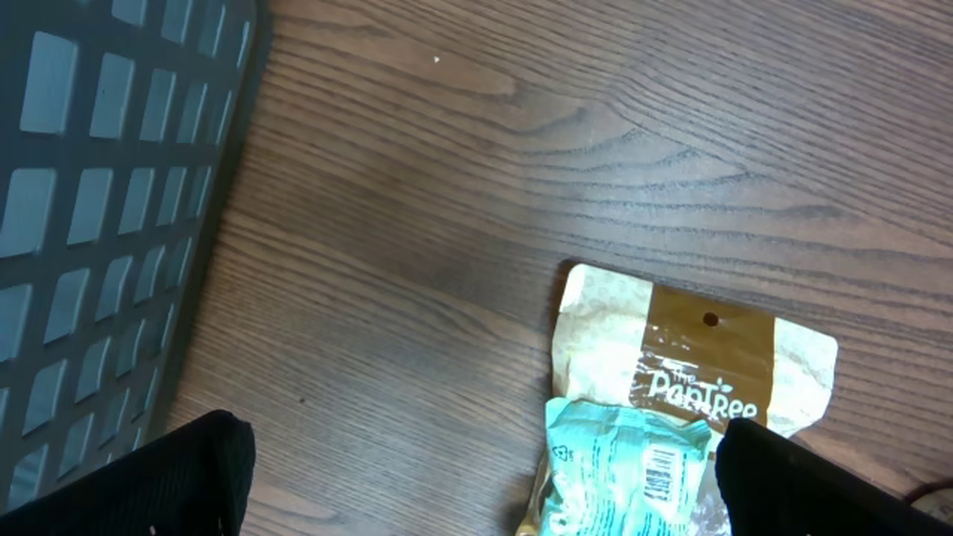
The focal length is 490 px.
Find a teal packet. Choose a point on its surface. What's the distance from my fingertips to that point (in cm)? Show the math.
Where the fingertips would meet: at (473, 440), depth: about 9.5 cm
Teal packet: at (627, 459), depth: about 23.6 cm
Forward = object depth - fingertip depth = 23.6 - 9.5 = 14.1 cm
Right of the fingertips: about 7.4 cm
Down from the fingertips: about 5.9 cm
Total distance = sqrt(forward^2 + right^2 + down^2) = sqrt(14.1^2 + 7.4^2 + 5.9^2) = 17.0 cm
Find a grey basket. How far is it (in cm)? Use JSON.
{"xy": [130, 72], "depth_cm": 15.0}
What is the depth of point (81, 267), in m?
0.161
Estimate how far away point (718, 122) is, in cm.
25.2
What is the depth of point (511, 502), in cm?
29.8
